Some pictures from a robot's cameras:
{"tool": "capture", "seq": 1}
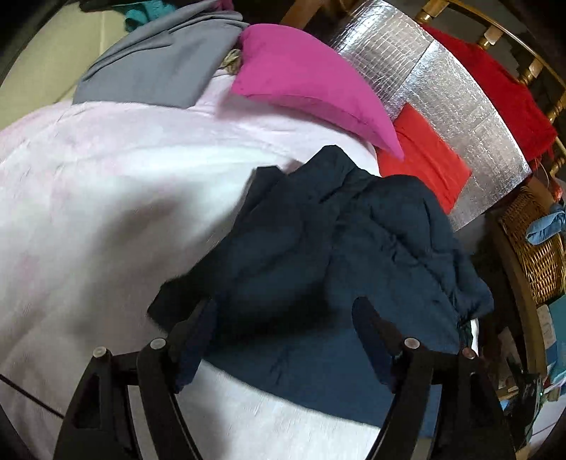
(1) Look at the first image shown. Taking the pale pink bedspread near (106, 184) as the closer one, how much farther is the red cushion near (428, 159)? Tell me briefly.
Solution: by 49.8 cm
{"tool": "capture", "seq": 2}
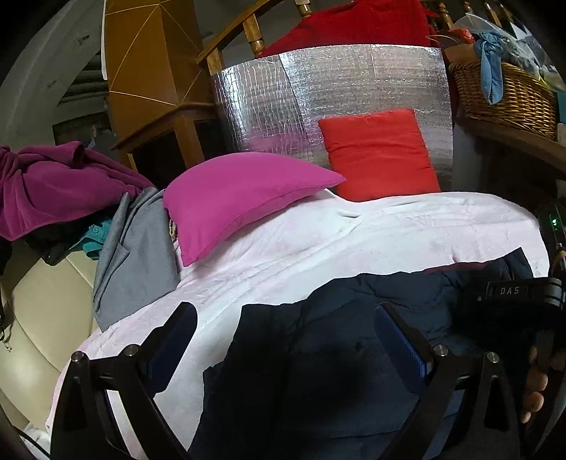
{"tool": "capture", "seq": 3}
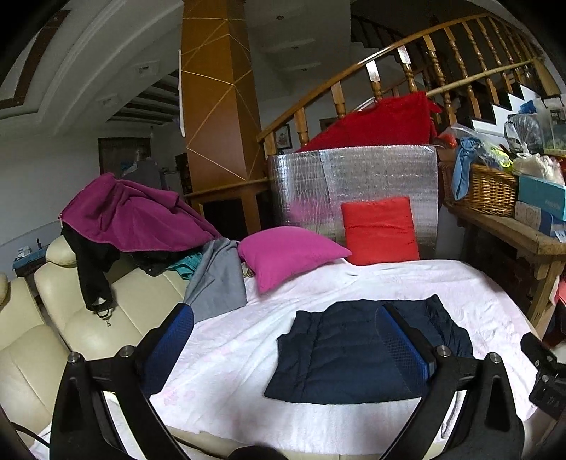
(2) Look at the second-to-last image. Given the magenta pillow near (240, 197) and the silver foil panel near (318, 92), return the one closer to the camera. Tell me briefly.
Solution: Should be the magenta pillow.
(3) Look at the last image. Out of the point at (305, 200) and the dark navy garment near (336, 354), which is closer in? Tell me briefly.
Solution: That's the dark navy garment near (336, 354).
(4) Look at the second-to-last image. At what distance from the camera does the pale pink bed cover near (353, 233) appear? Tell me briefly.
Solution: It's 46.6 cm away.
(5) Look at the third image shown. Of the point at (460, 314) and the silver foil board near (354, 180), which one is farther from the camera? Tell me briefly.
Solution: I'd go with the silver foil board near (354, 180).
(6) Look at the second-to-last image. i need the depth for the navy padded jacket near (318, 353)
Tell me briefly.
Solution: Somewhere near 19.0 cm.
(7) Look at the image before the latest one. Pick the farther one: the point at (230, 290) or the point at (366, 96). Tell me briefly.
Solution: I think the point at (366, 96).
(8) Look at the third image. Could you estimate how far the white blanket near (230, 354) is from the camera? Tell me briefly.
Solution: Roughly 55.1 cm from the viewpoint.
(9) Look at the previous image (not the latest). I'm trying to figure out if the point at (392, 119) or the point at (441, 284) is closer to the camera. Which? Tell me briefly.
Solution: The point at (441, 284) sits closer.
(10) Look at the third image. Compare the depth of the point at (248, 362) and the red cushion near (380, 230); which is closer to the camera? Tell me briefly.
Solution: The point at (248, 362) is closer to the camera.
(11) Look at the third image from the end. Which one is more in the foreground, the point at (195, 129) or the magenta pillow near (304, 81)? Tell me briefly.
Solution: the point at (195, 129)
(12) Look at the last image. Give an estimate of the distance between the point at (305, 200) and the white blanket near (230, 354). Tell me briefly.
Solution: That's roughly 92.2 cm.
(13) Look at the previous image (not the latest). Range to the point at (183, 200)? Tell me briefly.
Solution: I'd say 43.3 cm.
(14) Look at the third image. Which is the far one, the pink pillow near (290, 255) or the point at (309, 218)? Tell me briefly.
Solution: The point at (309, 218), it's more distant.
